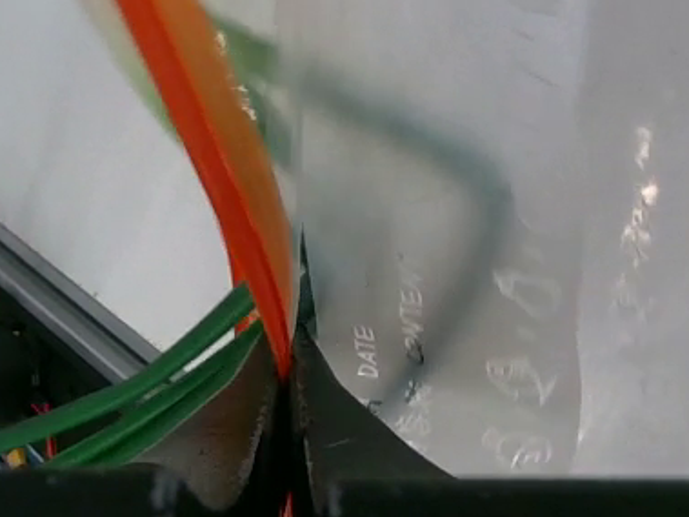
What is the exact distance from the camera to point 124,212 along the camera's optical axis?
40.3 cm

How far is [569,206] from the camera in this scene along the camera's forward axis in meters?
0.295

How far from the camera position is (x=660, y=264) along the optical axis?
0.928ft

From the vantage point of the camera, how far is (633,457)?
290 millimetres

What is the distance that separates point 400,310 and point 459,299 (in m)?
0.028

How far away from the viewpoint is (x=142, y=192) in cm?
39.6

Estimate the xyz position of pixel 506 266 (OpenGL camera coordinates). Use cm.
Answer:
(6.8, -0.2, -30.7)

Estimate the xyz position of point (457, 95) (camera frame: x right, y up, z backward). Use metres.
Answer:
(0.048, 0.072, -0.312)

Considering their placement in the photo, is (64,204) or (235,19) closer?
(235,19)

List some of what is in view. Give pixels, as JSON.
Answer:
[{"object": "zipper", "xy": [168, 42]}]

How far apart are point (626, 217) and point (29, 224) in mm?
352

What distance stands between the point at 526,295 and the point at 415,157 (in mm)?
78

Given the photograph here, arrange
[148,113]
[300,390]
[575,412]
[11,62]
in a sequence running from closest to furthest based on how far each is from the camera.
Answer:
[300,390] < [575,412] < [148,113] < [11,62]

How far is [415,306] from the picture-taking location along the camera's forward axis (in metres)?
0.327

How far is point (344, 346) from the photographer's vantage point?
0.345 meters

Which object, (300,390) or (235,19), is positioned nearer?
(300,390)

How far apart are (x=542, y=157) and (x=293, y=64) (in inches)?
5.06

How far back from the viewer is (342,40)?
0.335 meters
